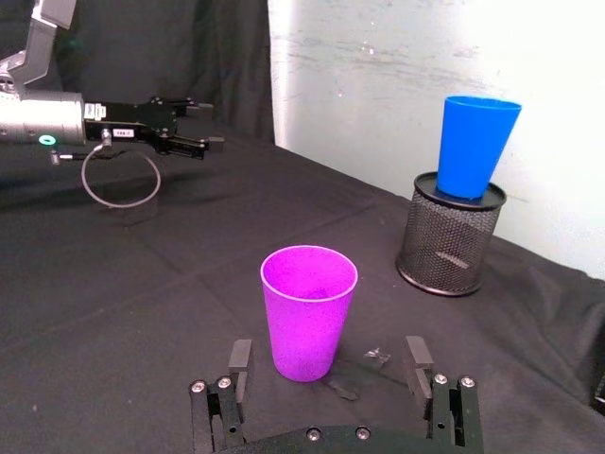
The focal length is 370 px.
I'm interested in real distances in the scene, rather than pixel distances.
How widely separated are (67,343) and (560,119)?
76.6 cm

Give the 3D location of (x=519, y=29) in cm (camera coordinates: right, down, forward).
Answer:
(37.8, -34.3, 64.0)

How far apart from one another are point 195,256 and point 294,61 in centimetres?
84.4

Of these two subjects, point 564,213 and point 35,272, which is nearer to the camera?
point 35,272

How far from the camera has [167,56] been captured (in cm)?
86.9

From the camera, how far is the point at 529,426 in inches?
9.53

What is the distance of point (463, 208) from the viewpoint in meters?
0.317

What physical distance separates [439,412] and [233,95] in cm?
104.8

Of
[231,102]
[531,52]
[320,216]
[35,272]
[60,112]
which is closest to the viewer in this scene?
[35,272]

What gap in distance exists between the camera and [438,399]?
12.9 centimetres

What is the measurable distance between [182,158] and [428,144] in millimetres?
526

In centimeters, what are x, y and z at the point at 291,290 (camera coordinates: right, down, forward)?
(-0.8, 4.8, 28.0)

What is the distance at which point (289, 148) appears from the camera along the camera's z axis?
119.2 cm

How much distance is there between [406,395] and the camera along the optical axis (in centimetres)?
25.9

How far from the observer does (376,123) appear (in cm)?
91.7

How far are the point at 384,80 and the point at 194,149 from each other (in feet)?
1.947

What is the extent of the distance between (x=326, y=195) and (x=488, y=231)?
26.7 cm

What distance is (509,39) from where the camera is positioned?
0.655 meters

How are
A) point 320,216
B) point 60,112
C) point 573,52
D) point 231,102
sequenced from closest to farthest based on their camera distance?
point 60,112 < point 320,216 < point 573,52 < point 231,102

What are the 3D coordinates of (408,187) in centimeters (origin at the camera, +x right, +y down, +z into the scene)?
(26.0, -9.7, 90.4)

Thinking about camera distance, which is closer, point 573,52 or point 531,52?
point 573,52

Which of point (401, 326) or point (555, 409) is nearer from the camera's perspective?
point (555, 409)

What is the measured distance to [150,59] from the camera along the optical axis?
0.851 metres
